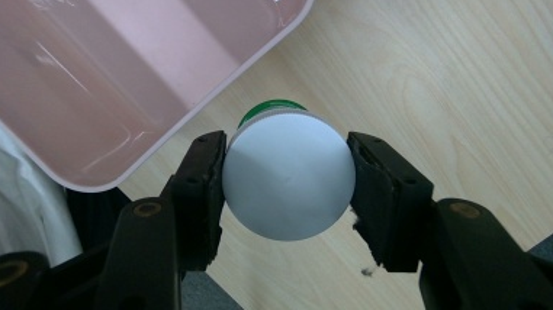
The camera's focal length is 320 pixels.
[request] Quick check: width of the white round cap in cm? Number only.
[reply] 3.7
